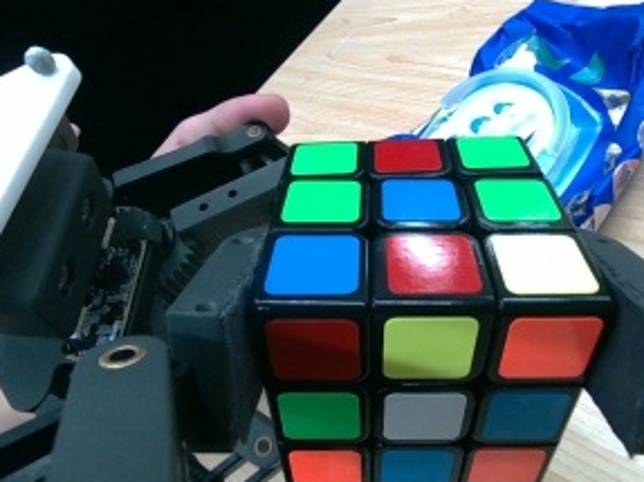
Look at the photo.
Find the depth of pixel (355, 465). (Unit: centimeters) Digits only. 9.8
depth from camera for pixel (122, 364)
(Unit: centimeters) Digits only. 6.7
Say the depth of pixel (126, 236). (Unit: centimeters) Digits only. 15.0
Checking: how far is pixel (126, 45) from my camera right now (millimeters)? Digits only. 903
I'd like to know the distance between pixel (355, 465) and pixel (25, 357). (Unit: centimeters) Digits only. 9.8
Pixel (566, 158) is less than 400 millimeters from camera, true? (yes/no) yes
